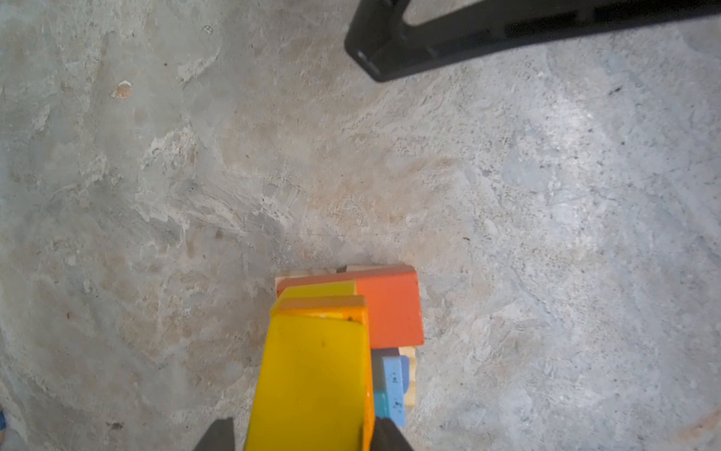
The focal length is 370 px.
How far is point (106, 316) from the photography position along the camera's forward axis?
0.612 ft

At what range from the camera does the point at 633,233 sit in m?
0.184

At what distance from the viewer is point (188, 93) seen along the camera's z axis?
17.7 centimetres

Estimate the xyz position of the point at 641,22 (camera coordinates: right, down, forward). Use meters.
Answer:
(0.050, -0.035, 0.076)

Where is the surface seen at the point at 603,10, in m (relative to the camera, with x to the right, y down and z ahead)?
(0.044, -0.037, 0.077)

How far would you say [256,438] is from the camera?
0.087m

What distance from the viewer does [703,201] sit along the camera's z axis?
18.3 cm

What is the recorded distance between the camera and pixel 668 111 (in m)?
0.180

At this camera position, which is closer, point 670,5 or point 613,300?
point 670,5

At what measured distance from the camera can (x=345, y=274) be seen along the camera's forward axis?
0.166 metres

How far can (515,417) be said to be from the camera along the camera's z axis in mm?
192

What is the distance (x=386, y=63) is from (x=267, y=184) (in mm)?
103

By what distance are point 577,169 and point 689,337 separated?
86 mm

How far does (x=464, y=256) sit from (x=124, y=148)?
183 millimetres

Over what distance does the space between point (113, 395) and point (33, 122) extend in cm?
15.1

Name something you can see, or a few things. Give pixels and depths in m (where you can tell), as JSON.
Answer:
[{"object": "orange-red block", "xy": [392, 316], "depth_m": 0.157}, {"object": "yellow block", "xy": [307, 400]}]
